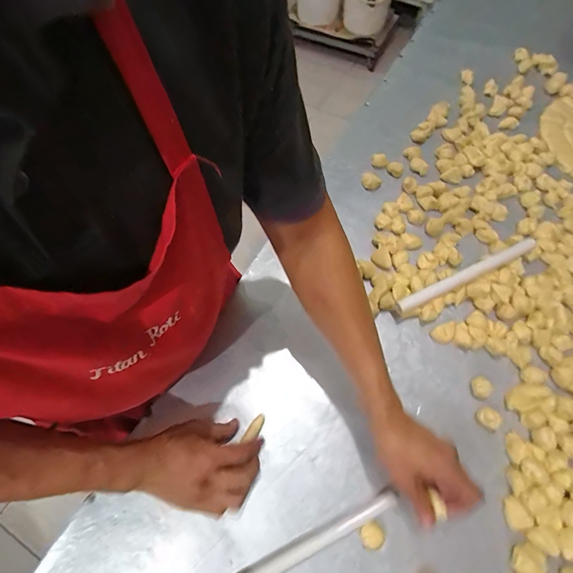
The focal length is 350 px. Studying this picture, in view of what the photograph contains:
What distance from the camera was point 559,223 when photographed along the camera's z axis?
0.677 metres

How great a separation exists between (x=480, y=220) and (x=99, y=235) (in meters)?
0.668

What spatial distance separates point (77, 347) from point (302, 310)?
372 millimetres

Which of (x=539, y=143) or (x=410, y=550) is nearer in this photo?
(x=410, y=550)

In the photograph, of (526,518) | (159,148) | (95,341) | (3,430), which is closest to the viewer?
(159,148)

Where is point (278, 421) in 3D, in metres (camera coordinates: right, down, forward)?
(-0.012, 0.204, 0.523)

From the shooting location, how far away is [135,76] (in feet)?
0.602

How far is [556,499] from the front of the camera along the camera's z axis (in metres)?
0.454

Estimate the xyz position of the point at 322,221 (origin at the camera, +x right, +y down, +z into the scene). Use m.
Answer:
(0.041, -0.074, 0.392)

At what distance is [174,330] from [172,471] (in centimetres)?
18.7

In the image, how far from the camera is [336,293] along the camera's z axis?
40.9 centimetres

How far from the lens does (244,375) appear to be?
1.808ft

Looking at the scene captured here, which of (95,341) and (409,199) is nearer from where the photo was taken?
(95,341)

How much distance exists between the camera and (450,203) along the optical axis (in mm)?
677

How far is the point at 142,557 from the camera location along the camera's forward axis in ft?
1.452

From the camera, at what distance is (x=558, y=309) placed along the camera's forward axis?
57.8 centimetres

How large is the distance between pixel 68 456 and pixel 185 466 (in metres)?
0.126

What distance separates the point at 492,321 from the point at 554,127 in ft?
1.785

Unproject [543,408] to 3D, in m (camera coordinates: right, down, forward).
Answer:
(0.385, 0.182, 0.516)

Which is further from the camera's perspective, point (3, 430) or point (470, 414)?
point (470, 414)

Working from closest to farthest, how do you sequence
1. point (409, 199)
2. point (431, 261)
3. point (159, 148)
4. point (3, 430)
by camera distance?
point (159, 148) < point (3, 430) < point (431, 261) < point (409, 199)

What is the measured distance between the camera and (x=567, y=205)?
68.0cm

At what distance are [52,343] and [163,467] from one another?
245 mm
